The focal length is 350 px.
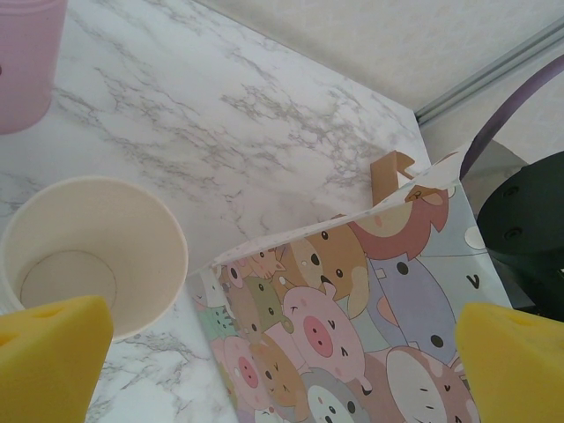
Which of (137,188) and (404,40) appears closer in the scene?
(137,188)

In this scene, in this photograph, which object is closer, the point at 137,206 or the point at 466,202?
the point at 466,202

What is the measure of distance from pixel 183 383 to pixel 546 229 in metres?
0.302

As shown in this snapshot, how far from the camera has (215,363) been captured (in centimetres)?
33.2

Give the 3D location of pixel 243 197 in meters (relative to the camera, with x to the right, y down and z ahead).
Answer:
(-0.046, -0.015, 0.429)

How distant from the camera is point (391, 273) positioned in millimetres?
146

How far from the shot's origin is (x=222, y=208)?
40.5 centimetres

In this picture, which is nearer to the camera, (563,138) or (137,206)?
(137,206)

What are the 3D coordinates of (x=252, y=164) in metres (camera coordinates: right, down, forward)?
(-0.038, -0.061, 0.460)

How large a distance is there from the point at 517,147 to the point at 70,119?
823mm

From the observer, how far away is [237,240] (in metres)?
0.401

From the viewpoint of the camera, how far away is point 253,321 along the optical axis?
0.815ft

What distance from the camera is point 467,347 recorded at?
90mm

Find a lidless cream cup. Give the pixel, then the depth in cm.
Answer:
(88, 251), 26.4 cm

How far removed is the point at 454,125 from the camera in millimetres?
853

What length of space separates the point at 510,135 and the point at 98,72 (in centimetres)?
79.9

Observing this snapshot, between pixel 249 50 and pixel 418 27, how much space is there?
1.098 ft

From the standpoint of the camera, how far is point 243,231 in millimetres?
411
